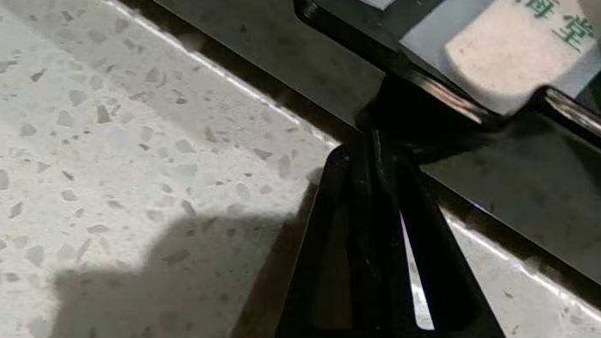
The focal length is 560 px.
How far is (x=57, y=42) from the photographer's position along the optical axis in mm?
149

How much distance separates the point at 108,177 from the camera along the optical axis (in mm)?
136

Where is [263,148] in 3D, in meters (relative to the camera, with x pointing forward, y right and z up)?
(0.141, -0.009, 0.005)

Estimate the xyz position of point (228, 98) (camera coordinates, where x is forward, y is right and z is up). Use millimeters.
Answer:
(146, -18, 18)

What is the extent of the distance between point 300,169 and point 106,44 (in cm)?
6.1

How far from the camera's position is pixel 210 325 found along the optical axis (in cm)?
12.4

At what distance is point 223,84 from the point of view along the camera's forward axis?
0.15m

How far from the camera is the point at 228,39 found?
134mm

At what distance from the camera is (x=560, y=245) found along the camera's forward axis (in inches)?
4.56

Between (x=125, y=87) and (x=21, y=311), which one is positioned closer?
(x=21, y=311)

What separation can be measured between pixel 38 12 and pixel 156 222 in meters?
0.07

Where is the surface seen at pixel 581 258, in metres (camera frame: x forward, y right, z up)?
(0.115, 0.060, -0.019)

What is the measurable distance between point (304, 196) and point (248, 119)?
2.5cm

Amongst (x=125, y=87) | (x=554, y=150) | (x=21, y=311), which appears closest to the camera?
(x=554, y=150)

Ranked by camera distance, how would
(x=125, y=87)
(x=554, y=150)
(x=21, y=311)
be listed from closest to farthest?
(x=554, y=150) < (x=21, y=311) < (x=125, y=87)

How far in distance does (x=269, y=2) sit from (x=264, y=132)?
0.126ft

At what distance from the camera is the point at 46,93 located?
14.4 cm

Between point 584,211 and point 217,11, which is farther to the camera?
point 217,11

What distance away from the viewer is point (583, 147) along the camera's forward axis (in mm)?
90

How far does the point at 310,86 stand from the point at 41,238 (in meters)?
0.07

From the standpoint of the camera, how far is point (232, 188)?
137 millimetres
